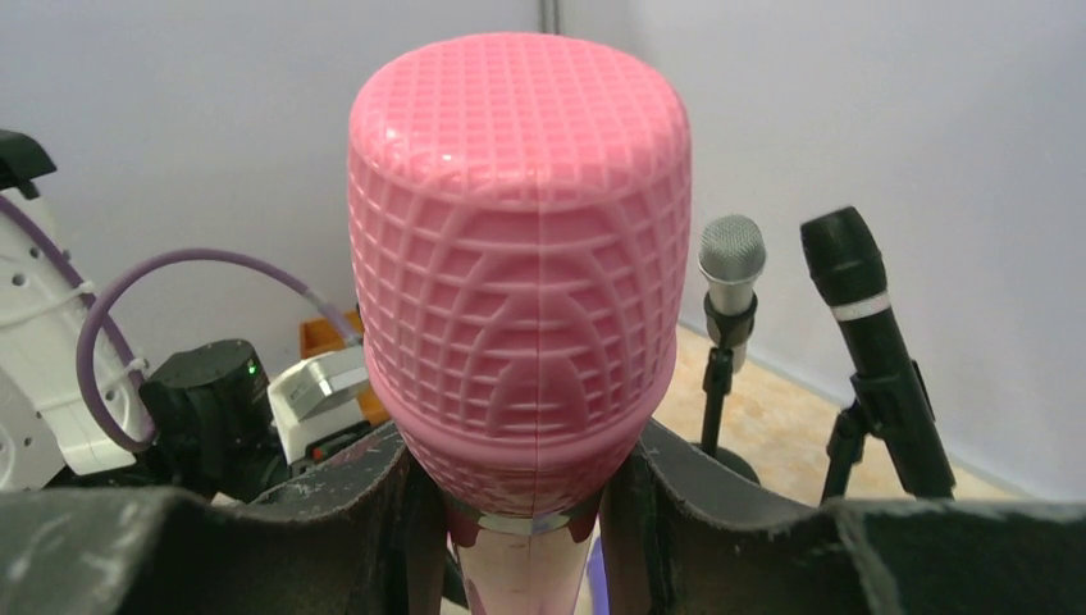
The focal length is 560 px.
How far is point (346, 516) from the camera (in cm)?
6.3
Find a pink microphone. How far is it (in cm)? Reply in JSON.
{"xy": [518, 156], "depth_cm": 5.3}
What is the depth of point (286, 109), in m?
0.709
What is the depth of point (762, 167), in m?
0.687
